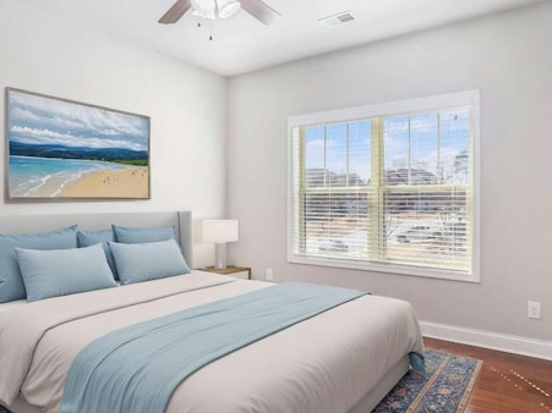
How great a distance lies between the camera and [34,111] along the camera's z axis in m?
3.26

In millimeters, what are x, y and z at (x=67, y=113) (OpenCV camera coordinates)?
(-1817, -817, 3484)

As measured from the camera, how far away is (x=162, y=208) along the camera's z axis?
14.3ft

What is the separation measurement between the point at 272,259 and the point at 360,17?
2716 millimetres

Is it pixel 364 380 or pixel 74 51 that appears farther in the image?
pixel 74 51

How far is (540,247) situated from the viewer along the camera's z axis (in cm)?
334

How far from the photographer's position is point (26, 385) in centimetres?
204

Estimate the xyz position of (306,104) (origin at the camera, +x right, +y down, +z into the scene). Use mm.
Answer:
(334, -1134, 4541)

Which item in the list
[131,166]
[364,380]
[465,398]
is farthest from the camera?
[131,166]

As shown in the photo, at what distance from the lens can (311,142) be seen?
458 centimetres

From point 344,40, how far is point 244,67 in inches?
51.4

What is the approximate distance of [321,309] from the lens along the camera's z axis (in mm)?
2524

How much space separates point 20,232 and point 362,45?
354 cm

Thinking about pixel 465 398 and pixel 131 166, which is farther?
pixel 131 166

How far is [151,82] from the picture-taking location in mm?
4209

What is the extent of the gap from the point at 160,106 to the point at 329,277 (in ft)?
8.48

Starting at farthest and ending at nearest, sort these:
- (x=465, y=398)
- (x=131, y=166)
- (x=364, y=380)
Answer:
(x=131, y=166), (x=465, y=398), (x=364, y=380)

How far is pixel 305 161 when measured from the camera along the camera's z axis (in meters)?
4.63

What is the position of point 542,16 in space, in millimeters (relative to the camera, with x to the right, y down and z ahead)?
(2100, -1502, 3301)

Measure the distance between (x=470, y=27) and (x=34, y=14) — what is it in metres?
3.66

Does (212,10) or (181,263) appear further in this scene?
(181,263)

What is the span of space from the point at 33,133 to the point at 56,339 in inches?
77.8

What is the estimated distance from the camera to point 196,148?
15.7ft
